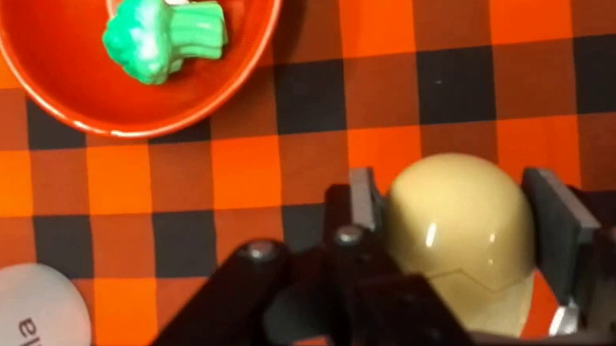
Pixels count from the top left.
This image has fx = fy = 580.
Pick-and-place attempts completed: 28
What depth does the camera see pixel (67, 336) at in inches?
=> 14.0
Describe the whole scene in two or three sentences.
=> A dark gripper is closed around or reaching for a tan, egg-shaped object above an orange and black checked cloth. At the top left is a red bowl holding a green piece that looks like toy broccoli. A white rounded object with dark lettering is partly in view at the lower left.
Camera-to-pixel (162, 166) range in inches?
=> 13.9
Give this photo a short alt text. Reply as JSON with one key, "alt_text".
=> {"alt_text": "A gripper around a tan egg-shaped object on an orange and black checked cloth, near a red bowl with a green toy broccoli piece in it"}
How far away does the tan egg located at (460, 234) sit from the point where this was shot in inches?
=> 5.6
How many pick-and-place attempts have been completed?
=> 28 attempts
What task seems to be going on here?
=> The gripper seems to be picking up or placing a tan egg-shaped object.
